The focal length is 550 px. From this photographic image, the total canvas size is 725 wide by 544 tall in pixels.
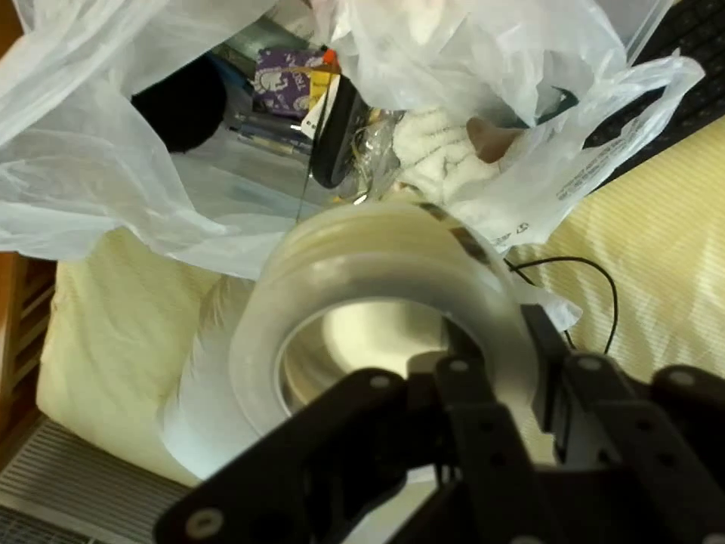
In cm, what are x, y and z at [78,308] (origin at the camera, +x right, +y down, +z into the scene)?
(-47.3, 6.1, 95.8)

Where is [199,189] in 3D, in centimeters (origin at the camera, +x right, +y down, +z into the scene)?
(-14.2, -7.3, 49.7)

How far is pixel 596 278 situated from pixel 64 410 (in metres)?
1.03

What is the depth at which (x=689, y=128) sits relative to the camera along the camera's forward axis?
603 mm

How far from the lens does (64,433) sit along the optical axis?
4.023 feet

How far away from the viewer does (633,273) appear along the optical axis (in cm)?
74.2

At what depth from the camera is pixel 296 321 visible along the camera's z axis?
149mm

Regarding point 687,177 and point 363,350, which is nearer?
point 363,350

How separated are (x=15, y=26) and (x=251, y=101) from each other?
0.33 meters

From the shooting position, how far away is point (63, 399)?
1.12 meters

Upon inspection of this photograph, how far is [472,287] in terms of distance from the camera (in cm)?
14.1

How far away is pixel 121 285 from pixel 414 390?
0.88 metres

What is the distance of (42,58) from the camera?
0.32m

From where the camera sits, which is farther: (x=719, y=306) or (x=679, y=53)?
(x=719, y=306)

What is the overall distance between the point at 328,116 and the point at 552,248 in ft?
1.40

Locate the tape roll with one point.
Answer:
[378, 275]

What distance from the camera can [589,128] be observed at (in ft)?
1.16

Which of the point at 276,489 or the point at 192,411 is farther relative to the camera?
the point at 192,411
